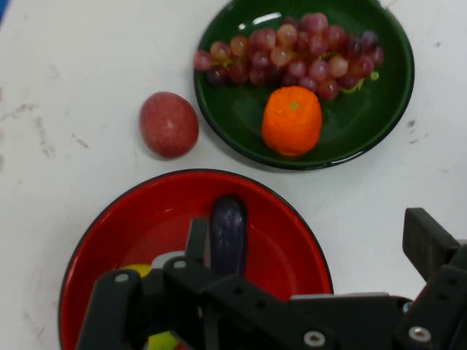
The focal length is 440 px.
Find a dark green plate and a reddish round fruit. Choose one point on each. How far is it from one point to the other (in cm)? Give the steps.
Dark green plate: at (233, 109), depth ≈ 47.0 cm
Reddish round fruit: at (168, 123), depth ≈ 41.7 cm
Difference across the image ≈ 6.6 cm
Depth difference = 47.0 - 41.7 = 5.3 cm
Distance = √(difference across the image² + depth difference²) = √(6.6² + 5.3²) = 8.5 cm
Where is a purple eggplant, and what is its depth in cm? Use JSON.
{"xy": [228, 233], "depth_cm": 39.2}
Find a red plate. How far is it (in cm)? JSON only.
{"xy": [130, 211], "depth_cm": 42.6}
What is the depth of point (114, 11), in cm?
52.9
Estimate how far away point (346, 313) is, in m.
0.110
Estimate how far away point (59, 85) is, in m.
0.504
